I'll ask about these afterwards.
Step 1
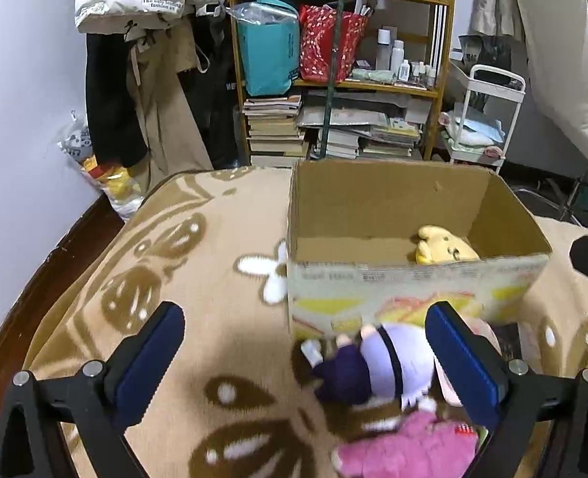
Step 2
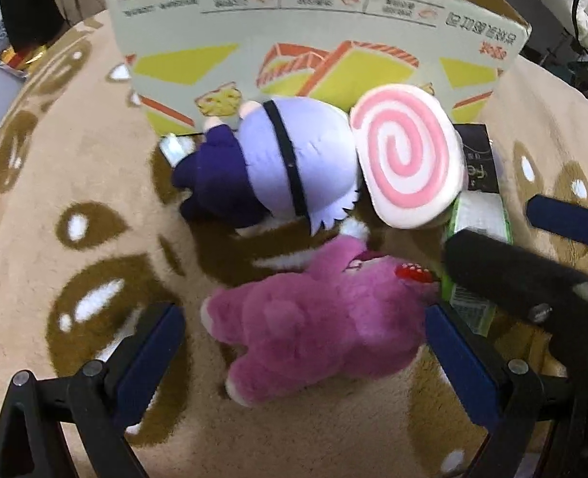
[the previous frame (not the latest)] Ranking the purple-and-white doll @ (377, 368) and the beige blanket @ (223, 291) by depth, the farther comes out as the beige blanket.
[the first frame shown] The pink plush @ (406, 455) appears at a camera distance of 164 mm.
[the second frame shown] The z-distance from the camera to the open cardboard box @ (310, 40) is 125 mm.
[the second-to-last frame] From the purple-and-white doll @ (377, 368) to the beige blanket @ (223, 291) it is 183 mm.
